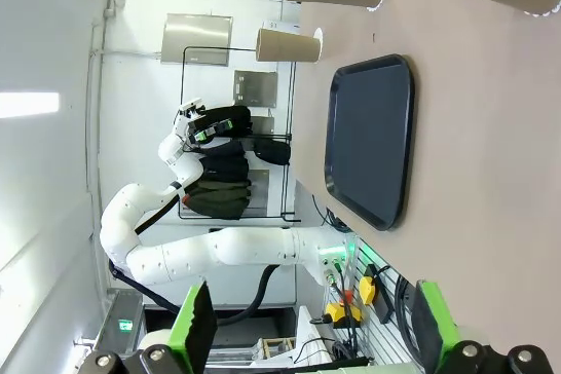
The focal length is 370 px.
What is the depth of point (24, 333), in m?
2.146
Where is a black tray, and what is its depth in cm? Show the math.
Location: (371, 94)
Edges: (362, 216), (375, 59)
Span in the image = sqrt((375 - 362)^2 + (216 - 59)^2) = 158 px
Physical span: about 26.7 cm
Distance = focal length * physical span / span in the image = 370 * 26.7 / 158 = 62.5 cm
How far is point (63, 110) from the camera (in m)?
3.031
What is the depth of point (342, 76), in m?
0.749
